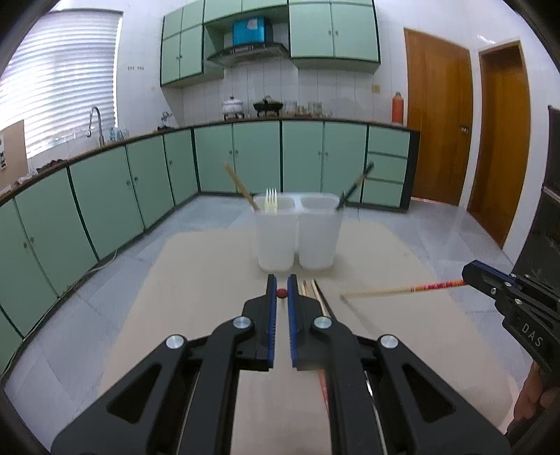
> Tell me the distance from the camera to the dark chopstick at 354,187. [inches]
approximately 11.7 in
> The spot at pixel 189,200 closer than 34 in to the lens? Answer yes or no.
no
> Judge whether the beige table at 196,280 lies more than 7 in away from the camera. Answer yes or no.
yes
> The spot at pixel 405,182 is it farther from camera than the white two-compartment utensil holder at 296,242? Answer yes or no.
yes
